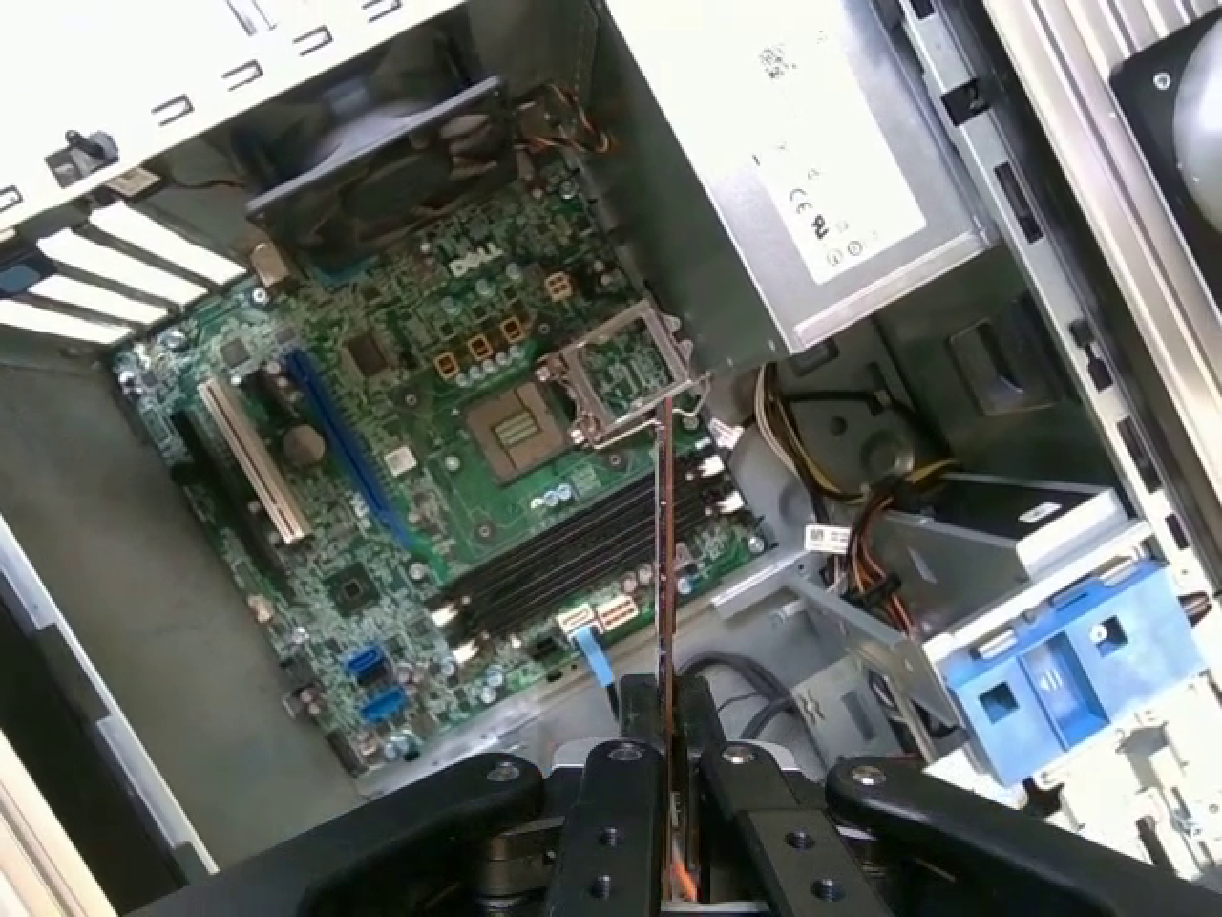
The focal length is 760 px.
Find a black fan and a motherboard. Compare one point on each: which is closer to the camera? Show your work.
Black fan: pixel (379, 148), depth ~ 23.2 cm
Motherboard: pixel (405, 440), depth ~ 37.4 cm
Depths: 23.2 < 37.4
Answer: black fan
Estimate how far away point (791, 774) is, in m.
0.118
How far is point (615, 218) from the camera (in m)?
0.379
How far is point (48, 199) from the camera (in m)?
0.211
